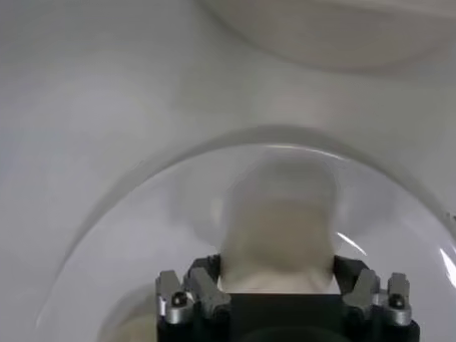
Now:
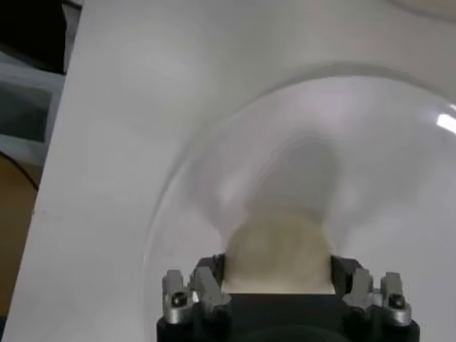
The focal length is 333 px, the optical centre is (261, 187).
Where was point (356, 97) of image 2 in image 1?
[254, 164]
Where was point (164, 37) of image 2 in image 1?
[48, 121]
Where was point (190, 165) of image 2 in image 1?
[78, 262]
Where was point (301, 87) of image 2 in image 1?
[193, 162]
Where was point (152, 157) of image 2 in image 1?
[41, 254]
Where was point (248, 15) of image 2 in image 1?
[137, 88]
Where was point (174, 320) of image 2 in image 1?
on the gripper
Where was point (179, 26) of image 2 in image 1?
[64, 107]
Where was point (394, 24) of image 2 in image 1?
[291, 81]
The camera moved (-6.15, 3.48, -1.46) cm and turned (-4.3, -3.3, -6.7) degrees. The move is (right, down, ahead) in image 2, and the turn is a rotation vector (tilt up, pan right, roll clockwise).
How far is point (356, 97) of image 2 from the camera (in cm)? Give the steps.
Same point in image 1: (254, 164)
Lens distortion: small
Without the rotation = (254, 164) rotated by (4.3, 3.3, 6.7) degrees = (277, 139)
Disparity in x = 277 - 356 = -79 px
Pixels from centre = 277 - 261 = 16 px
Depth = (focal length × move right - pixels from centre × move ahead) / disparity = (333 × (-6.15) - 16 × (-1.46)) / (-79) = (-2047.95 - (-23.36)) / (-79) = -2024.59 / (-79) = 25.6 cm
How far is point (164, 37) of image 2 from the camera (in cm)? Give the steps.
Same point in image 1: (48, 121)
Lens distortion: small
Without the rotation = (48, 121) rotated by (4.3, 3.3, 6.7) degrees = (80, 74)
Disparity in x = 80 - 164 = -84 px
Pixels from centre = 80 - 261 = -181 px
Depth = (focal length × move right - pixels from centre × move ahead) / disparity = (333 × (-6.15) - (-181) × (-1.46)) / (-84) = (-2047.95 - 264.26) / (-84) = -2312.21 / (-84) = 27.5 cm
